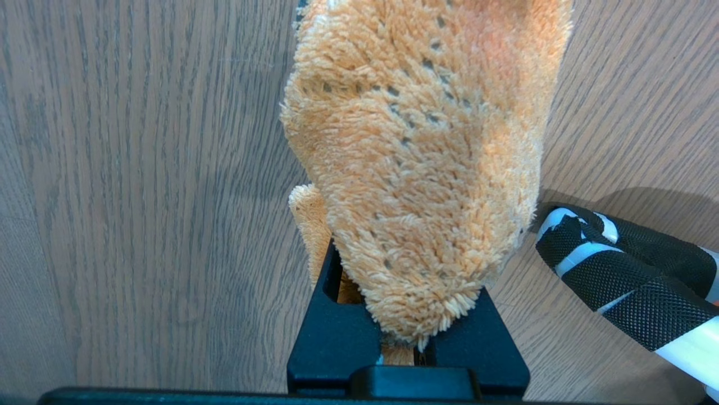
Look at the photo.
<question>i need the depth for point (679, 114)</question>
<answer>223 millimetres</answer>
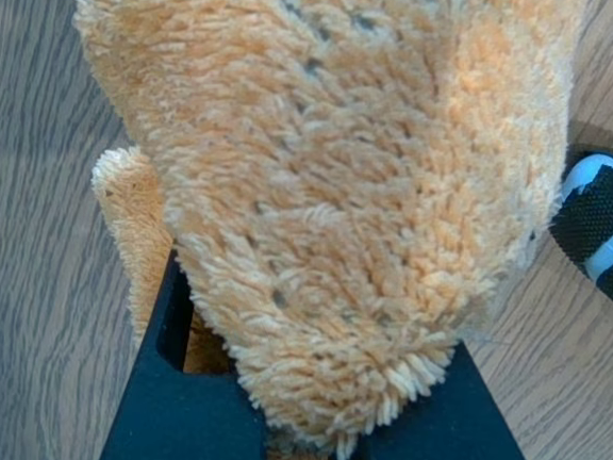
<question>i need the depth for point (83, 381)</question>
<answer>322 millimetres</answer>
